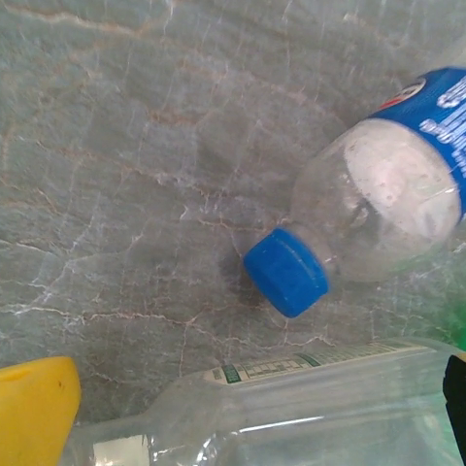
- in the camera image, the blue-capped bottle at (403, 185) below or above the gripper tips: above
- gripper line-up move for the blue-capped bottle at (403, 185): 1.9 inches to the right and 1.2 inches up
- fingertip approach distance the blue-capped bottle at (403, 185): 2.1 inches
